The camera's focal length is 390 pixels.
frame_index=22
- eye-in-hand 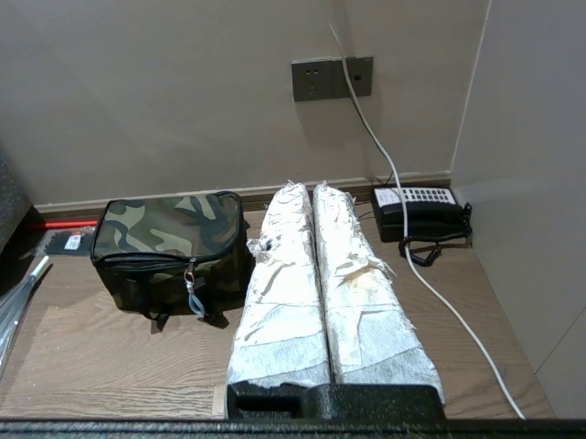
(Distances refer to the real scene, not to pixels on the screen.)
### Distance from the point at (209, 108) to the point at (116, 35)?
About 23.8 cm

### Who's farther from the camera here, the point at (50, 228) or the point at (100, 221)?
The point at (50, 228)

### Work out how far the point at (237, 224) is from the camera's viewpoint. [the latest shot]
About 85.1 cm

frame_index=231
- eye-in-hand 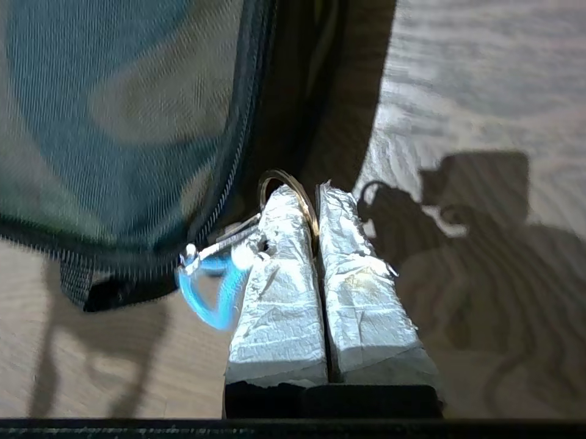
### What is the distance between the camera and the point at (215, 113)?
About 13.3 cm

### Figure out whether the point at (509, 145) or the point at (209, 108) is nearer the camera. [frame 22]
The point at (509, 145)

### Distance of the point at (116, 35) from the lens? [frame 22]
About 78.8 cm

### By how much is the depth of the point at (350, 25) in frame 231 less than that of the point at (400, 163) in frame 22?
78.4 cm

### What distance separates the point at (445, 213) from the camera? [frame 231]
About 26.2 cm

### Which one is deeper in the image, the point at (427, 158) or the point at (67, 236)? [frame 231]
The point at (427, 158)

